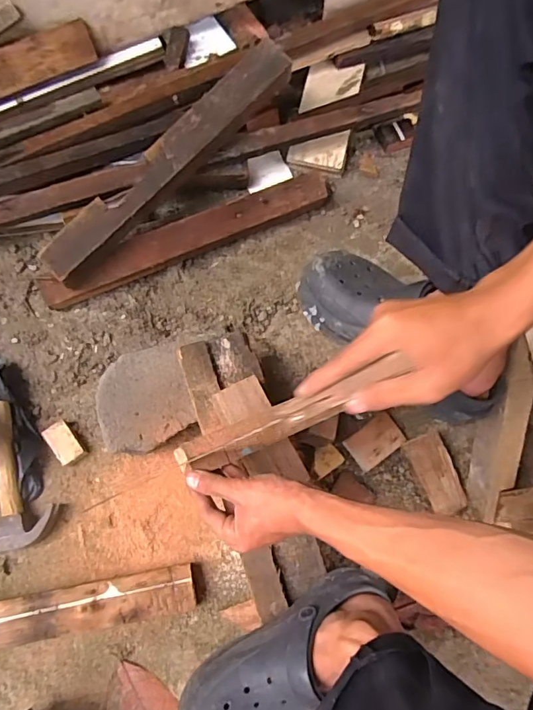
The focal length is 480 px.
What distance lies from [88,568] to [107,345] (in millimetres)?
344

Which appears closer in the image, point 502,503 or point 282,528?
point 282,528

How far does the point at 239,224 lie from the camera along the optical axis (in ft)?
2.588

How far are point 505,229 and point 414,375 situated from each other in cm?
20.9

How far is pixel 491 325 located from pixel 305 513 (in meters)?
0.212

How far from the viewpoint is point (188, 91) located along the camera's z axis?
821mm

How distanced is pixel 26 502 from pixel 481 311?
24.95 inches

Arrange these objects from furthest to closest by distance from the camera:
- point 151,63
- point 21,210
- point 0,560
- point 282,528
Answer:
point 151,63
point 21,210
point 0,560
point 282,528

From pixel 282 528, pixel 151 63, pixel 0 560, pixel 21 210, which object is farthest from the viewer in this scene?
pixel 151 63

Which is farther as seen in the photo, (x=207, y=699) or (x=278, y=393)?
(x=278, y=393)

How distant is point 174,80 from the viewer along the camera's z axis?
83.0cm

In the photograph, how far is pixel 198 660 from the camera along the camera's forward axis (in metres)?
0.602

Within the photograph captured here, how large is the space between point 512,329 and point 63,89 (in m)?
0.848

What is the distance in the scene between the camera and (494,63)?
42.2 centimetres

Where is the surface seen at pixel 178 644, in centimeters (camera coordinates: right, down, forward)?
(-12.0, 39.6, 60.5)

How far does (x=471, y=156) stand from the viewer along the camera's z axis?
0.464 m

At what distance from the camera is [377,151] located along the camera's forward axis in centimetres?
90.2

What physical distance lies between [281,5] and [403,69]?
0.830 ft

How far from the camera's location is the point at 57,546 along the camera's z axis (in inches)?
25.17

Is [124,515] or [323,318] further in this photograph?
[124,515]

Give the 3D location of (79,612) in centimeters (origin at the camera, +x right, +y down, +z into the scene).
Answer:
(-24.3, 33.5, 57.2)

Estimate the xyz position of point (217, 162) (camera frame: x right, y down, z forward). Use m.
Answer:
(-0.081, -0.304, 0.798)

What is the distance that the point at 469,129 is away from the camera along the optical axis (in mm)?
457
